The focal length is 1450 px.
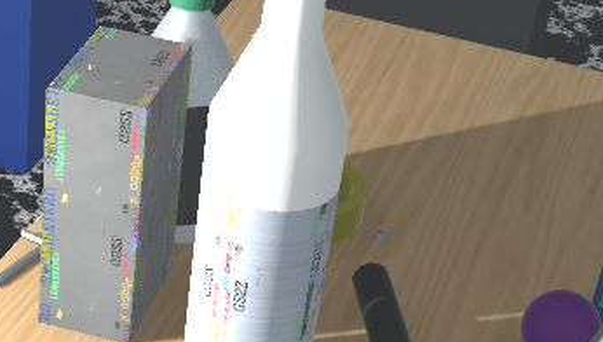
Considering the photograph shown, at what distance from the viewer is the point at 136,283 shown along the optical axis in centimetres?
88.0

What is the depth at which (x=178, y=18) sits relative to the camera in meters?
0.937

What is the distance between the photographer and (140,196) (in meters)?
0.840

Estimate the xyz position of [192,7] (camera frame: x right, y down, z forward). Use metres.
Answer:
(-0.070, -0.104, 0.930)

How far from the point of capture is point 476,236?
3.475 ft

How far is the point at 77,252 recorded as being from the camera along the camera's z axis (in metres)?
0.870

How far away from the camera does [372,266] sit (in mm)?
962

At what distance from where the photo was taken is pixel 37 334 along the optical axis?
0.893m

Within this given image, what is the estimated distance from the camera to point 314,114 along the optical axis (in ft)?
2.471

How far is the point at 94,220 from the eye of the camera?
2.807 feet
